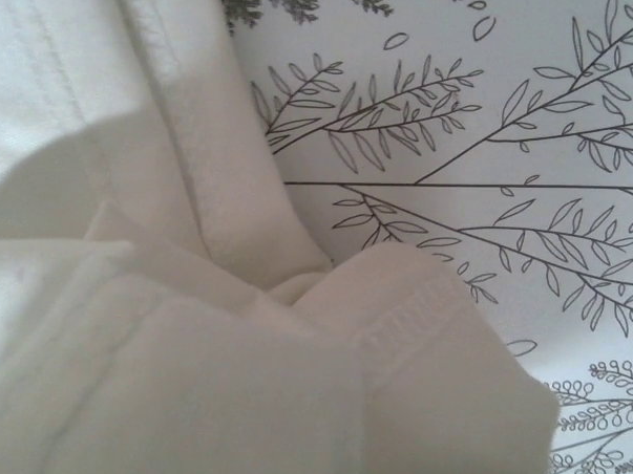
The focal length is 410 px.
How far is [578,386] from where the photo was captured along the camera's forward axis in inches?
3.65

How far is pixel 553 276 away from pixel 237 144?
0.075 meters

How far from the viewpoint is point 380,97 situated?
82mm

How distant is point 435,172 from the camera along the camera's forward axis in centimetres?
8.5

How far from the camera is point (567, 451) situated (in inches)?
3.80

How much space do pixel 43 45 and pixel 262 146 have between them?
5.3 cm

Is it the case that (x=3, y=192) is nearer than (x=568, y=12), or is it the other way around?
(x=568, y=12)

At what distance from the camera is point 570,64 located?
78 millimetres

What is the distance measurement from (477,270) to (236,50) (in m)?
0.068

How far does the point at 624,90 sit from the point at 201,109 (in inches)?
3.42

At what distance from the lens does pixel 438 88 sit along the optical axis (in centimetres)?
8.1

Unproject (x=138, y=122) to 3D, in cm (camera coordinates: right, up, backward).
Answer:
(-4.1, 2.6, -9.3)

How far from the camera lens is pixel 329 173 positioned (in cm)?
8.6

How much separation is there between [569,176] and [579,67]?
2.1 centimetres

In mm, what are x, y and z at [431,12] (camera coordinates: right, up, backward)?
(22, 43, -78)

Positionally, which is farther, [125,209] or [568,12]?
[125,209]

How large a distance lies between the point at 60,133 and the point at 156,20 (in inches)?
1.40

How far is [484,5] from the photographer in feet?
0.253

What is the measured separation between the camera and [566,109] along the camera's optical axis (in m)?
0.080

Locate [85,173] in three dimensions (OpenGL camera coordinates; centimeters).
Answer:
(-5.5, 1.5, -9.7)
